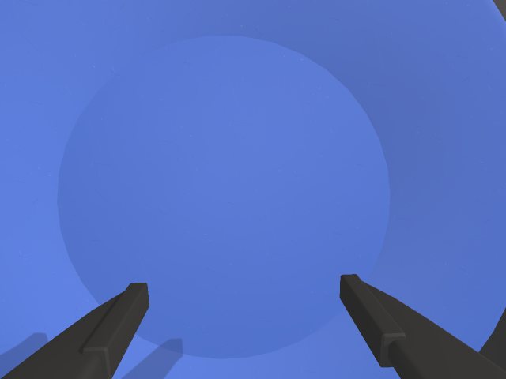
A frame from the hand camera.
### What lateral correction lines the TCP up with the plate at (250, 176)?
Right by 0.1 in.

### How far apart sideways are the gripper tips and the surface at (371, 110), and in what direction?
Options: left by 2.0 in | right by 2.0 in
right by 2.0 in

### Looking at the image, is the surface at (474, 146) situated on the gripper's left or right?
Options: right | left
right

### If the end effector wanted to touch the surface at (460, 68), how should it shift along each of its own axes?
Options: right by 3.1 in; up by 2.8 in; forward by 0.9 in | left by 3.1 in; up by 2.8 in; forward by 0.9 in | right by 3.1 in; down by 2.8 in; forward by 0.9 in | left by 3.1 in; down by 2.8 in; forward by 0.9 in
right by 3.1 in; up by 2.8 in; forward by 0.9 in

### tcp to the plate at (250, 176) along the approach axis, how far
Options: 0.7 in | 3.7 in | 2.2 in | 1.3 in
1.3 in

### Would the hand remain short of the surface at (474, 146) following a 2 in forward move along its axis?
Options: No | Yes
No

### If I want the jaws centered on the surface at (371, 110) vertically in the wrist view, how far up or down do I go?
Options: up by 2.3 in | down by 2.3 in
up by 2.3 in

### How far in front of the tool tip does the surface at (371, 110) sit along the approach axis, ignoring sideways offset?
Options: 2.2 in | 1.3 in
1.3 in

